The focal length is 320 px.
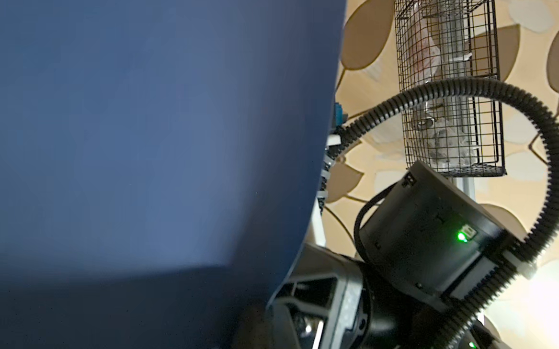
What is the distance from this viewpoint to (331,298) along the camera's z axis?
0.413 feet

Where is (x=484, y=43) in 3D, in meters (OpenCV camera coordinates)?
(0.331, -0.200, 0.516)

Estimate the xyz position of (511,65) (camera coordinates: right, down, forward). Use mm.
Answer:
(404, -180, 562)

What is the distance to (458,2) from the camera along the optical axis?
1.645 feet

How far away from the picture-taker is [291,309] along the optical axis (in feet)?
0.408

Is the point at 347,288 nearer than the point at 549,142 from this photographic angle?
Yes

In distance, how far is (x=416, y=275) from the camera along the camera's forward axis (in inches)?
8.14

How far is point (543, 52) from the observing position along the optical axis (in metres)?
0.554

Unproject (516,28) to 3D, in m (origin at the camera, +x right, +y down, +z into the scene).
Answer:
(0.412, -0.240, 0.554)

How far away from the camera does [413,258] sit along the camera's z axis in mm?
207

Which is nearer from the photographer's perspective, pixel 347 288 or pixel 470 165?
pixel 347 288

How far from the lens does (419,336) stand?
223 millimetres

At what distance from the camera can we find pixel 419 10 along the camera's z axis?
1.482 ft

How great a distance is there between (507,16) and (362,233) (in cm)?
55.3

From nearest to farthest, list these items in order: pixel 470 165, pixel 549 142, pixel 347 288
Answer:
pixel 347 288 < pixel 549 142 < pixel 470 165

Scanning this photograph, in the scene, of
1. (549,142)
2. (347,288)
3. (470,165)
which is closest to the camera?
(347,288)

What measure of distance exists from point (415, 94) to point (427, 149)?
0.293 metres

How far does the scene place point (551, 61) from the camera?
1.820 feet

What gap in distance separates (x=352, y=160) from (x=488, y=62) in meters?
0.257

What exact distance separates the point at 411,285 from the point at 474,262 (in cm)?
3.9

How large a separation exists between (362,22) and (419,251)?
481 millimetres

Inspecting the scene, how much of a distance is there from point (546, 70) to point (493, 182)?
0.658ft
